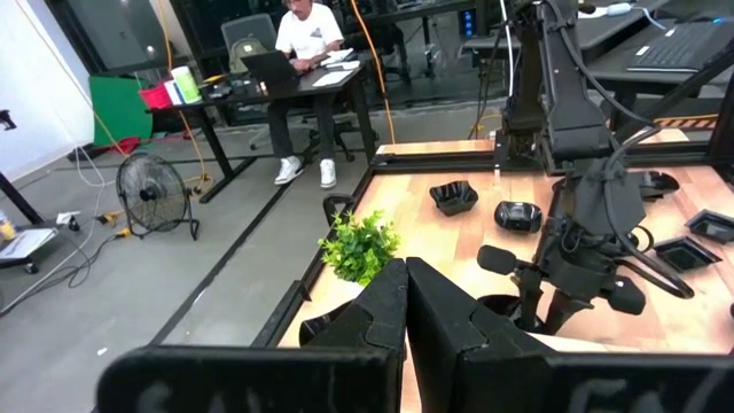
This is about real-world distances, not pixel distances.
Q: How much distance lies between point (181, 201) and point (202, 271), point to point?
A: roughly 23.6 in
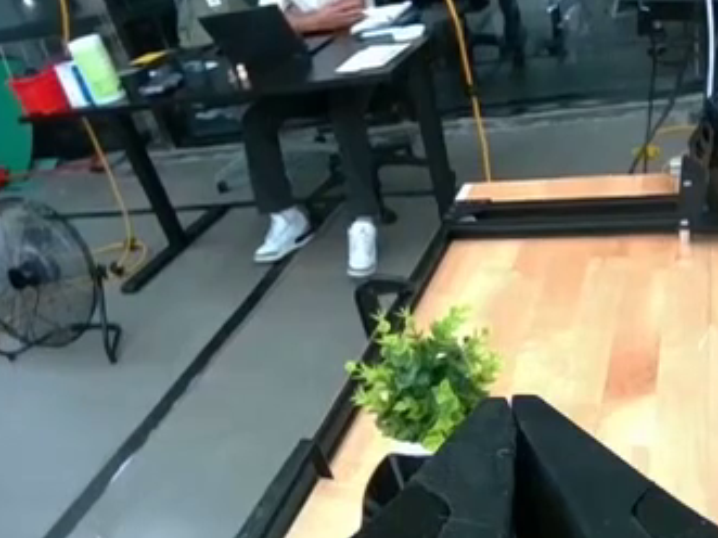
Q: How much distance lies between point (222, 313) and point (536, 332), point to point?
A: roughly 73.8 in
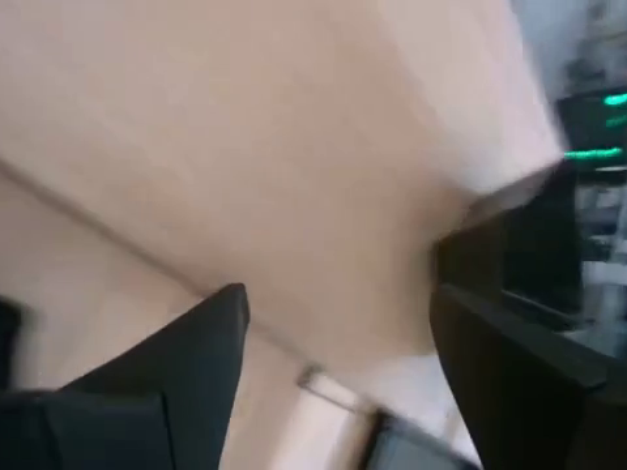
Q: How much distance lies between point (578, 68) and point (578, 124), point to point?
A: roughly 27.4 in
